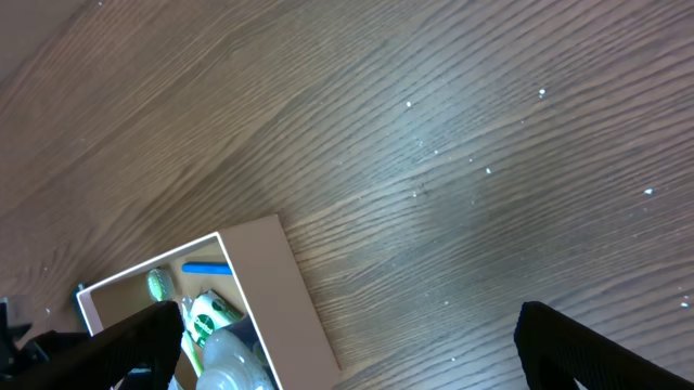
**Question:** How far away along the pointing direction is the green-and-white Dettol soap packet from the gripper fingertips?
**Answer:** 9.0 in

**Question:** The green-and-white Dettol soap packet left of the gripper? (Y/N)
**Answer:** Y

